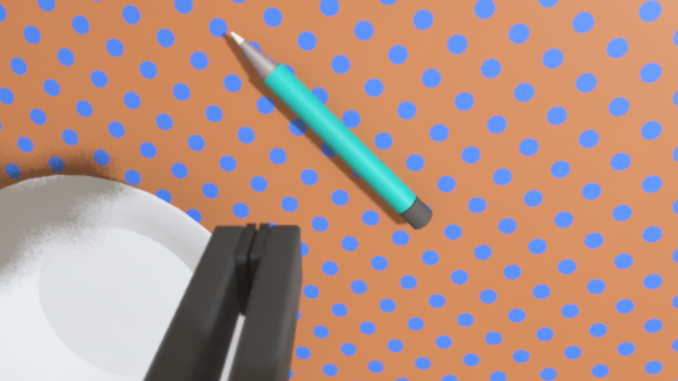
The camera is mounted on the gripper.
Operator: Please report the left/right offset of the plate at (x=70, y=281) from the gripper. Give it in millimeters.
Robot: left by 128 mm
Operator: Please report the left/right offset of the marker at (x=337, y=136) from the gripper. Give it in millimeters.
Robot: right by 16 mm
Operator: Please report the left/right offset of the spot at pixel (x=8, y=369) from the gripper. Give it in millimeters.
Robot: left by 166 mm
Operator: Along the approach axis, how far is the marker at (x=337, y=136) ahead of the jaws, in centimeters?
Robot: 10.6 cm
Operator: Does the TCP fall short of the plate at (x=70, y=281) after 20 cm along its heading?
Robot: no
